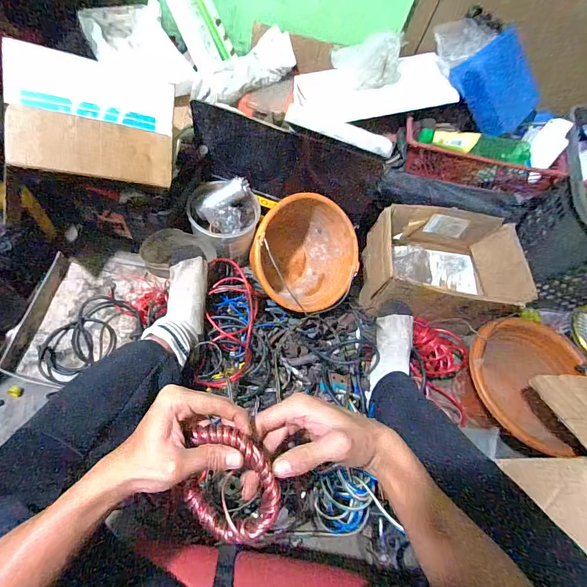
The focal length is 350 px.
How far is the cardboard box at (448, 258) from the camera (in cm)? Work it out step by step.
Opposite edges: (361, 256), (533, 276)
True size ~ 40.4 cm
Size in pixels = sqrt((533 - 361)**2 + (276 - 256)**2) = 173 px
Distance from the camera = focal length * true size / size in pixels = 350 * 40.4 / 173 = 81.7 cm
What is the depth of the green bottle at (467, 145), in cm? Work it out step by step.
Opposite edges: (418, 133), (530, 154)
True size ~ 24.8 cm
Size in pixels = sqrt((530 - 418)**2 + (154 - 133)**2) = 114 px
Distance from the camera = focal length * true size / size in pixels = 350 * 24.8 / 114 = 76.1 cm
